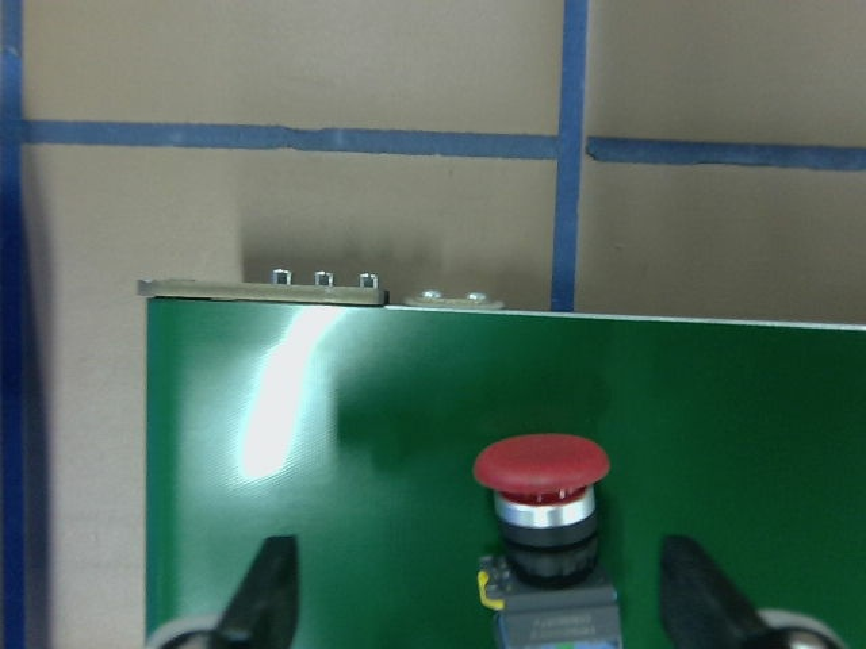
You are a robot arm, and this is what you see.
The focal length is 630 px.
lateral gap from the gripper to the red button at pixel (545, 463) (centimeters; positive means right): 2
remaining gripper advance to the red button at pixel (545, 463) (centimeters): 4
